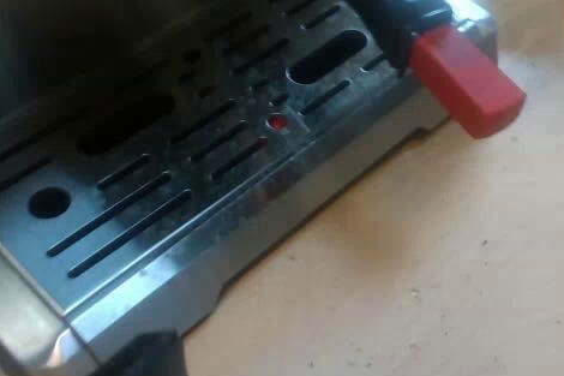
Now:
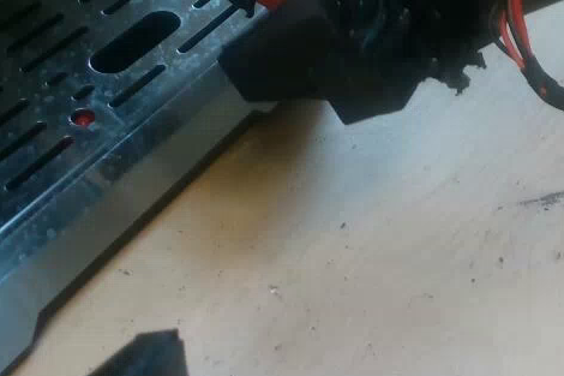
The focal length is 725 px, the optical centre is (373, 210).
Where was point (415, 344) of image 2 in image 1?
[539, 364]
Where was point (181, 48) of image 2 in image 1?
[365, 66]
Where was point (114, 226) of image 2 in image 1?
[290, 218]
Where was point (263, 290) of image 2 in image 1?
[406, 291]
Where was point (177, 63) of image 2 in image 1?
[359, 79]
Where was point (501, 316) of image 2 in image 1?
out of view
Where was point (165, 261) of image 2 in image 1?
[325, 252]
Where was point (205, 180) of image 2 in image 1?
[367, 184]
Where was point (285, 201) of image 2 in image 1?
[434, 212]
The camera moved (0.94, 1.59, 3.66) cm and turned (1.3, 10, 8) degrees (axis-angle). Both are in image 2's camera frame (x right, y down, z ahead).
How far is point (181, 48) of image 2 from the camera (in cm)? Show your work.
Match in image 1: (365, 66)
Lens distortion: small
Without the rotation = (365, 66) rotated by (-1.3, -10, -8) degrees = (218, 92)
Disparity in y = 92 - 48 = 44 px
Pixels from centre = 92 - 210 = -118 px
Depth = (focal length · move down - pixels from centre · move ahead) / disparity = (725 · 1.59 - (-118) · 3.66) / 44 = (1152.75 - (-431.88)) / 44 = 1584.63 / 44 = 36.0 cm
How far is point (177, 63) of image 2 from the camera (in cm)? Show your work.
Match in image 1: (359, 79)
Lens distortion: small
Without the rotation = (359, 79) rotated by (-1.3, -10, -8) degrees = (214, 106)
Disparity in y = 106 - 63 = 43 px
Pixels from centre = 106 - 210 = -104 px
Depth = (focal length · move down - pixels from centre · move ahead) / disparity = (725 · 1.59 - (-104) · 3.66) / 43 = (1152.75 - (-380.64)) / 43 = 1533.39 / 43 = 35.7 cm
